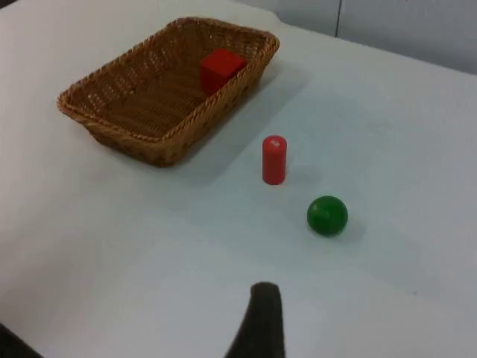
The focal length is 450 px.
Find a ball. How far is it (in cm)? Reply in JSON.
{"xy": [326, 215], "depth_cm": 48.3}
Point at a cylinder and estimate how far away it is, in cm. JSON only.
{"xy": [273, 159], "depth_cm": 52.8}
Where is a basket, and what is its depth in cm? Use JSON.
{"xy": [112, 132], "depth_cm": 54.7}
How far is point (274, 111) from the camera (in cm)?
66.6
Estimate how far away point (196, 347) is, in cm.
42.5
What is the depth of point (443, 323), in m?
0.43
